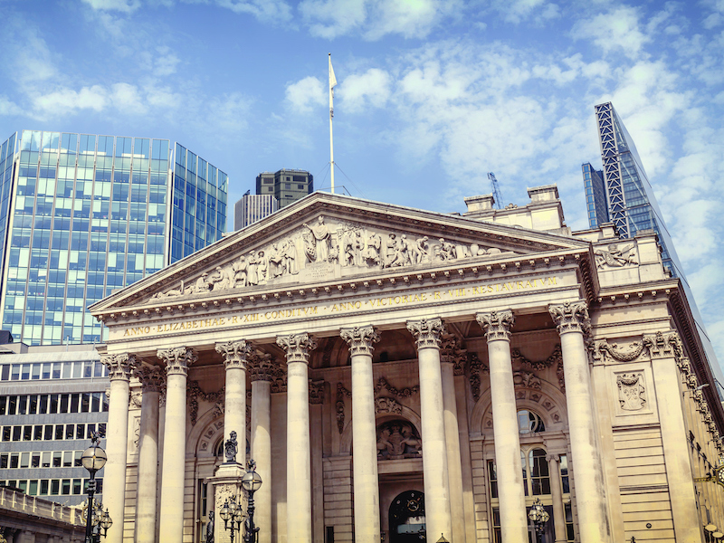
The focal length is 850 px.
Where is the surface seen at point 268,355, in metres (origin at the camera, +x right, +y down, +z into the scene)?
(-5.56, 4.97, 50.22)

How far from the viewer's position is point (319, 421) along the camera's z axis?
174ft

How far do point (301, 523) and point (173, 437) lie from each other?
9011 millimetres

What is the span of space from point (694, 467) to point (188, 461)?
31679mm

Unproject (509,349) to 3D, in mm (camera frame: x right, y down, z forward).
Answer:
(7603, 4047, 43750)

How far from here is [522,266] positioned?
44.4 metres

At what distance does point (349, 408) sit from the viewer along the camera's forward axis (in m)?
53.3

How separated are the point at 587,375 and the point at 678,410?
7.04 m

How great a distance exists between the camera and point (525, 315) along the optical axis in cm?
4888

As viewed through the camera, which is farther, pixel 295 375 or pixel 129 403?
pixel 129 403

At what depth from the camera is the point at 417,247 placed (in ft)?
153

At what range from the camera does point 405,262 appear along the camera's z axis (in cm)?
4641

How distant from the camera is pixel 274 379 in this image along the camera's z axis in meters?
52.5

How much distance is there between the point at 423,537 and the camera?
51938 mm

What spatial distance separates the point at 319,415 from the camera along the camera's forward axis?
53250mm

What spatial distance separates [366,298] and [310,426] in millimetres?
10897

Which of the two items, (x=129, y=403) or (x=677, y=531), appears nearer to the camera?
(x=677, y=531)

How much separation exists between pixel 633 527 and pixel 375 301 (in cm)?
1855

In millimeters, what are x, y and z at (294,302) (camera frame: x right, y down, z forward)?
(-3792, 1756, 47594)

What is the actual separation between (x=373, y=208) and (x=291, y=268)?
18.9ft
